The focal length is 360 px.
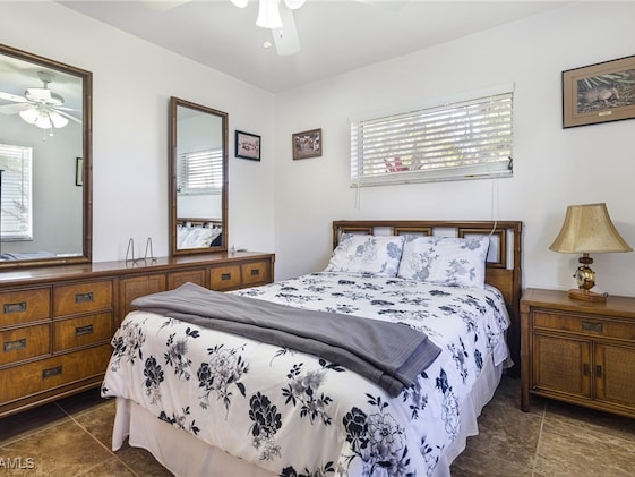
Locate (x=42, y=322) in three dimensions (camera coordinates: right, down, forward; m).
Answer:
(-1.49, 0.45, 1.94)

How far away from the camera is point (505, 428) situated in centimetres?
195

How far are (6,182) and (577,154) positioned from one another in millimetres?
3609

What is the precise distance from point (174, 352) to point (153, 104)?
2262 mm

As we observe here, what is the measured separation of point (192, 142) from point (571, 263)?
310 cm

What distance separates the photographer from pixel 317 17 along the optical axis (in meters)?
2.52

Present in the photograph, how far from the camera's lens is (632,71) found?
2.17 m

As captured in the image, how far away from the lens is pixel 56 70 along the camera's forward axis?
2358 millimetres

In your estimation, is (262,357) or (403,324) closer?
(262,357)

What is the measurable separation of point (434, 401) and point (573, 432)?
1.32 meters

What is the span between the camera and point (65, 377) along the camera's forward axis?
6.71 feet

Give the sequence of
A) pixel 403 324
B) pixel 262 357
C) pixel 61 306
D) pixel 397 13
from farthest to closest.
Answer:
pixel 397 13 → pixel 61 306 → pixel 403 324 → pixel 262 357

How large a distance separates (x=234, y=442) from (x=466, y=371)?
3.14 feet

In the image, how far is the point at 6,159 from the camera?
7.03 ft

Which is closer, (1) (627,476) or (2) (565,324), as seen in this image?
(1) (627,476)

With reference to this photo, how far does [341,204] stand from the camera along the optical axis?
3530 mm

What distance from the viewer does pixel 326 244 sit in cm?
364

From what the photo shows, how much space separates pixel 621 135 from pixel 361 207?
192cm

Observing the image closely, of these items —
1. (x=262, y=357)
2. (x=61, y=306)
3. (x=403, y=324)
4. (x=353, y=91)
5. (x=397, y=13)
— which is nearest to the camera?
(x=262, y=357)

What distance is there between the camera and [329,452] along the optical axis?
3.31ft

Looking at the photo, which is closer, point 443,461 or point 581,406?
point 443,461

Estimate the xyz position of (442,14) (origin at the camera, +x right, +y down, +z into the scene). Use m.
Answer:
(0.87, -1.56, 2.48)

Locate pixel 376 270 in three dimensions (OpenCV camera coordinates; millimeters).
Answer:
(457, 246, 2763)
